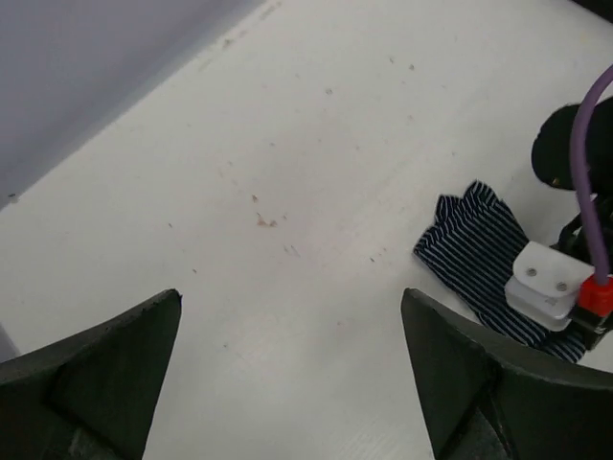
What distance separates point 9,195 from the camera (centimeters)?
45 centimeters.
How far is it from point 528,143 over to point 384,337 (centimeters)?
28 centimeters.
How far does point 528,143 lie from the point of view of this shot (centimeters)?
44 centimeters.
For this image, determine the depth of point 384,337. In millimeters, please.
397 millimeters.
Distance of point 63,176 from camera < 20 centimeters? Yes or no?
No.
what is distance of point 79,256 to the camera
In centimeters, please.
43 centimeters.
